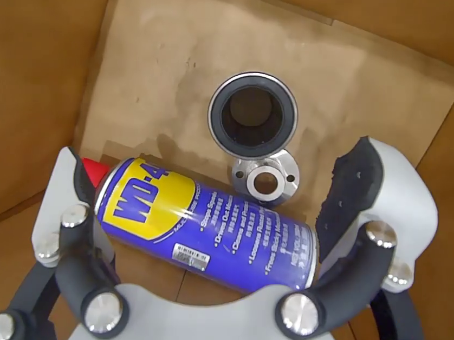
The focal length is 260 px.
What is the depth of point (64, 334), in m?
0.124
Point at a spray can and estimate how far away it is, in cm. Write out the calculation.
Pixel: (242, 245)
Edges: (189, 270), (222, 191)
Size in pixels = sqrt((222 - 189)^2 + (270 - 191)^2) = 86 px
Physical size ≈ 5.9 cm
Distance = focal length * physical size / size in pixels = 260 * 5.9 / 86 = 17.8 cm
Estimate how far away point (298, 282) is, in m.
0.169
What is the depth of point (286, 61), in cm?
20.3
